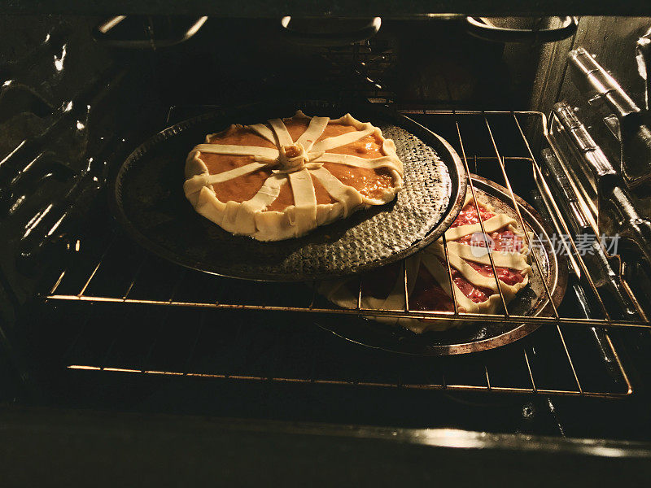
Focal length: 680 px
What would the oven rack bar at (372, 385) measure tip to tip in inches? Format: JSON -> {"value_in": 22}
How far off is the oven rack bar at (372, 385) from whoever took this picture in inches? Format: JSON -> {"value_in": 28}
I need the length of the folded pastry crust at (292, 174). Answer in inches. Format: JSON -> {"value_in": 9}
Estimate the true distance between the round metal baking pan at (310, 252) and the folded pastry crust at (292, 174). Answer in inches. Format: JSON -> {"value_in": 4}
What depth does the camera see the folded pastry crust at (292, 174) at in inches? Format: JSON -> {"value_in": 28}
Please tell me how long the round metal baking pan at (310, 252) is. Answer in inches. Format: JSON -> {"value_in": 14}
